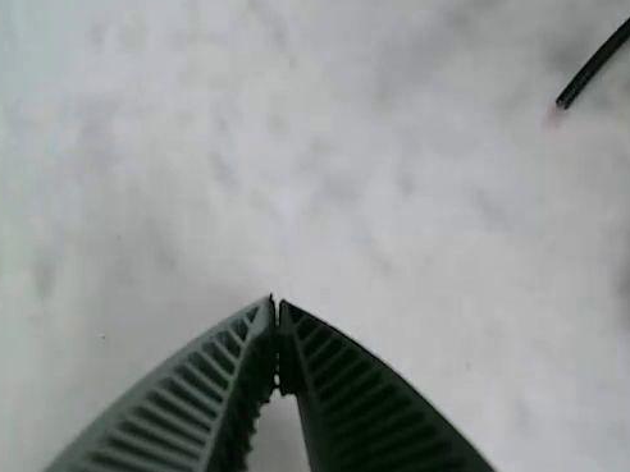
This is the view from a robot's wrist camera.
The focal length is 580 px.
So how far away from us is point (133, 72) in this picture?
16 cm
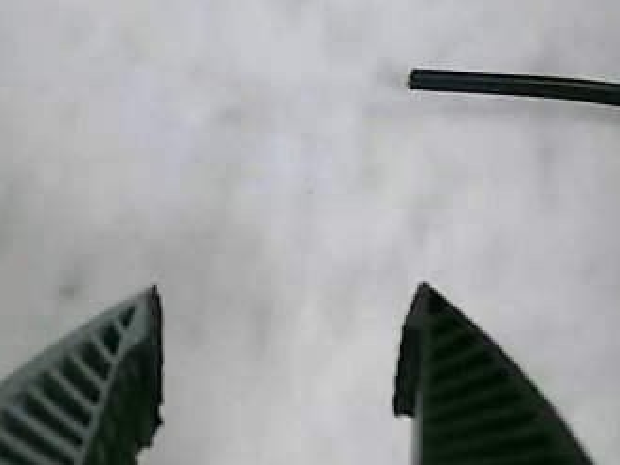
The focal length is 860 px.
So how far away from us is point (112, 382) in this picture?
11 cm
